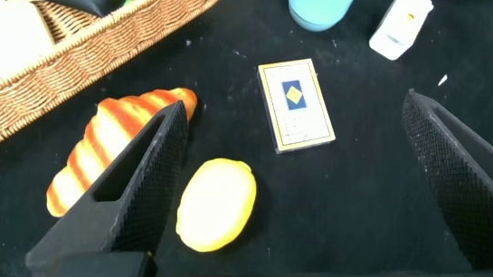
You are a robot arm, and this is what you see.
[request] Would turning the camera right swing it away from or toward the croissant?
[reply] away from
[request] After mirroring the image left-to-right, would the croissant sit to the left or right of the lemon?
[reply] right
